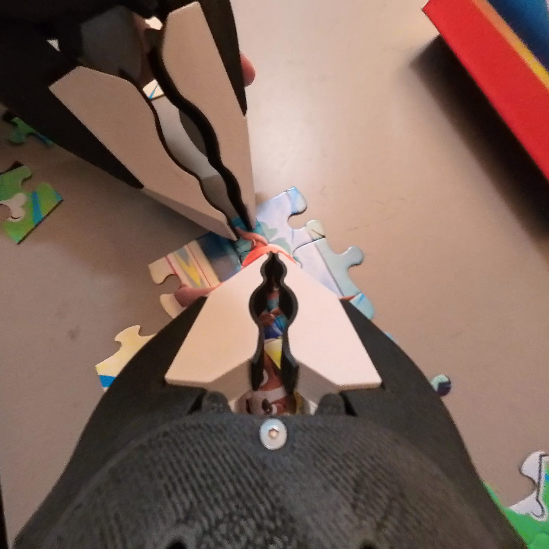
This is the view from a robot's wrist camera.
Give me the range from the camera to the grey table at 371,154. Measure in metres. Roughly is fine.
0.17 m

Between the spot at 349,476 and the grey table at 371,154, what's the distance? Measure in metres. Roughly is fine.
0.19 m

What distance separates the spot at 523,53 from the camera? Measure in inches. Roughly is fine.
5 in

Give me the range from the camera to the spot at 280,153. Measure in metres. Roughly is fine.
0.17 m

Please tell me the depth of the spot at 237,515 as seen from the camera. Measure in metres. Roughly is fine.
0.04 m

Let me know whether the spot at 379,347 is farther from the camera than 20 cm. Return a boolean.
False

